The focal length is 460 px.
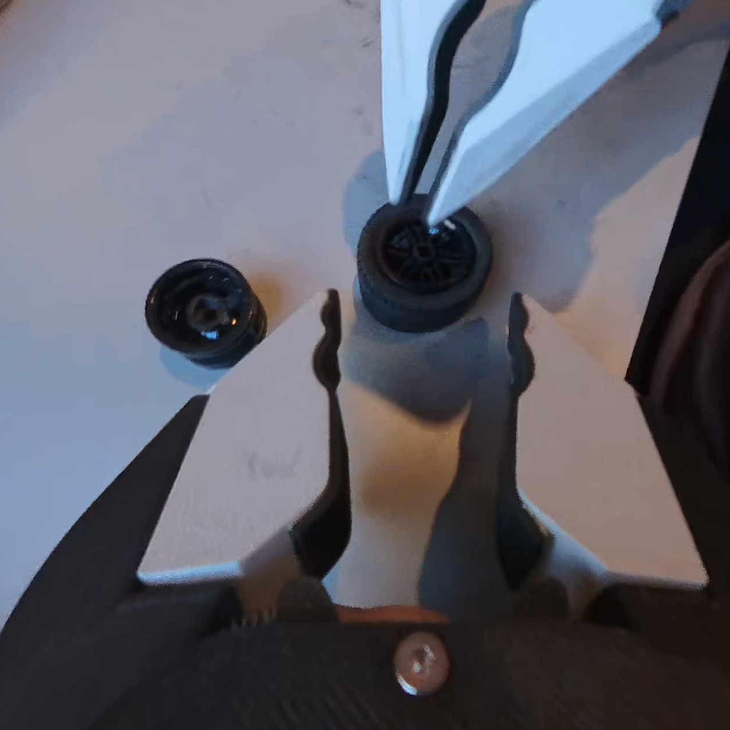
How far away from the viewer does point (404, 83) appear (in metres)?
0.102

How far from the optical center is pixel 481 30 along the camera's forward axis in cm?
19.4

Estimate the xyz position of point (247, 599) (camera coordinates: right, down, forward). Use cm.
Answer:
(-1.5, 3.2, 6.9)

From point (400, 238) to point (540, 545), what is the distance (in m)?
0.107

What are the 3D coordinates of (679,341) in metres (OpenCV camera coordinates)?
(0.155, -0.012, 0.207)

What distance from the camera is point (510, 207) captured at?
17.2 cm

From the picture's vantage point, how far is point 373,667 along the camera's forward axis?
52 millimetres

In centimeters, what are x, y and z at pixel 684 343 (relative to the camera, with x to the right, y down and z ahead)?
(15.7, -1.1, 20.5)

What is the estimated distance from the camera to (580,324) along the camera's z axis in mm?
160

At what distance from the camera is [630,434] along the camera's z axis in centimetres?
7.8

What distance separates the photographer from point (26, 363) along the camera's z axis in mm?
165

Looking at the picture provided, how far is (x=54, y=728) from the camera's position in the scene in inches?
2.19

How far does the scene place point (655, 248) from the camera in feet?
0.543

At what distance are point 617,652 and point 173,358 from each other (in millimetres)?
149

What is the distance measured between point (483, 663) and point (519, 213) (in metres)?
0.160
